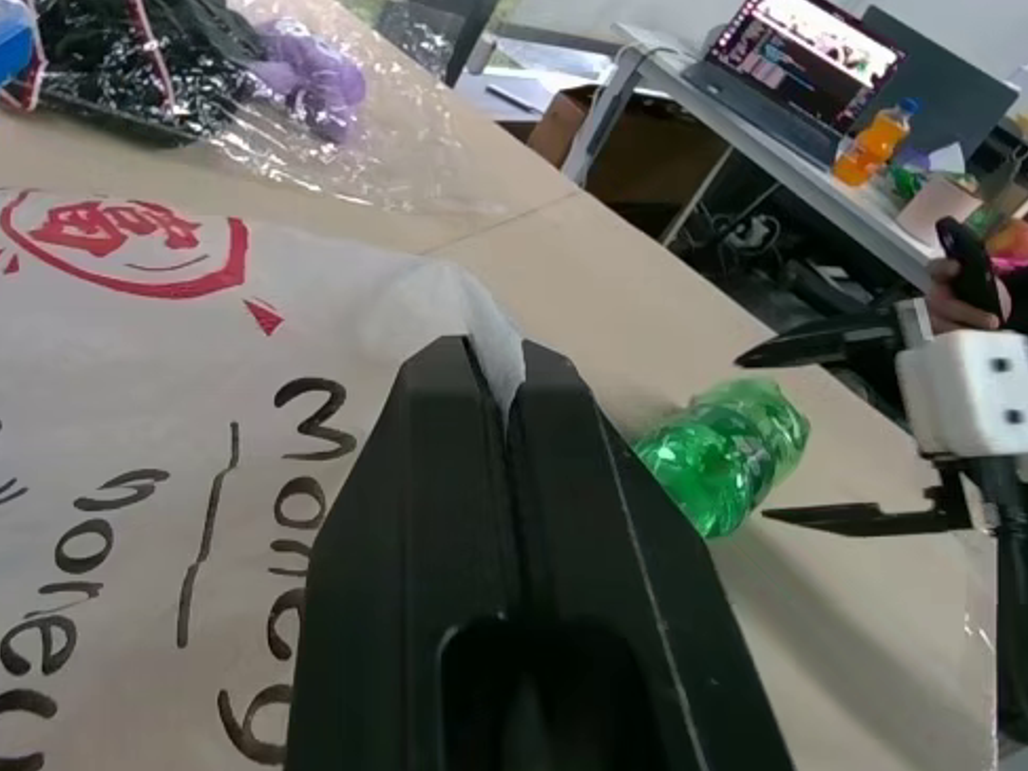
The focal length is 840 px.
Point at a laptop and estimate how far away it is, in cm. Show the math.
Location: (796, 66)
Opposite edges: (732, 22), (863, 110)
Apparent span = √((863 - 732)² + (110 - 22)²) = 158 px
Real span ≈ 25.7 cm
Distance = focal length × real span / apparent span = 840 × 25.7 / 158 = 136.6 cm
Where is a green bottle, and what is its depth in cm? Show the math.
Location: (725, 448)
Opposite edges: (693, 401), (767, 494)
Apparent span = √((767 - 693)² + (494 - 401)²) = 119 px
Real span ≈ 4.9 cm
Distance = focal length × real span / apparent span = 840 × 4.9 / 119 = 34.6 cm
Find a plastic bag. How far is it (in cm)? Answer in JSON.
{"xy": [191, 30], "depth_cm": 43.2}
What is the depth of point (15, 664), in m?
0.09
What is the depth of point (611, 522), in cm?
6.6
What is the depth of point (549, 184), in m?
0.63
